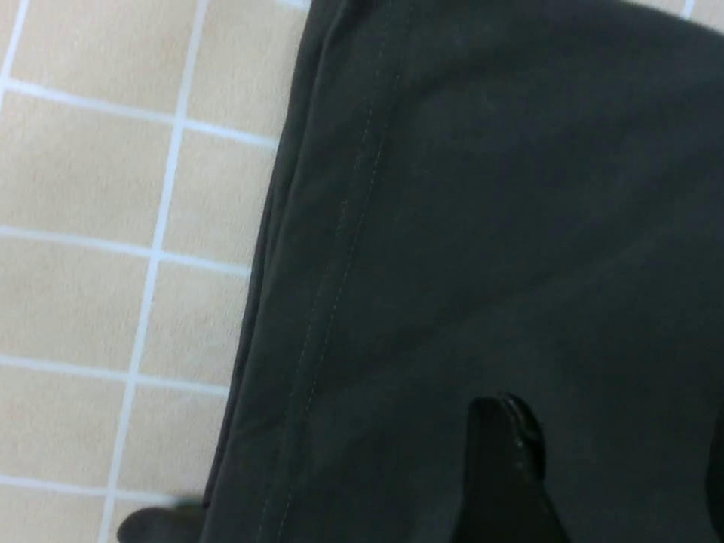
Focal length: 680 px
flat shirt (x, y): 557,226
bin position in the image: not in frame
